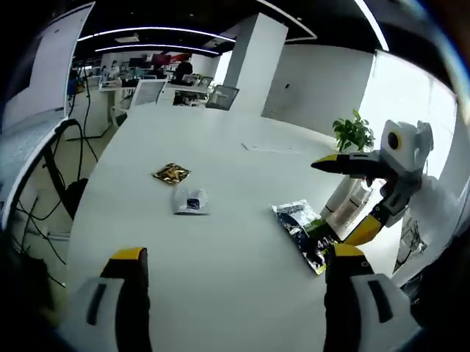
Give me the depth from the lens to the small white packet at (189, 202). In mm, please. 251 mm
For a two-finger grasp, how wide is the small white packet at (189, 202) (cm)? 6.1 cm
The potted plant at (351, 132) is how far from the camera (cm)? 83.6 cm
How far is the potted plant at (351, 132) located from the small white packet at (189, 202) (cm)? 110.9 cm
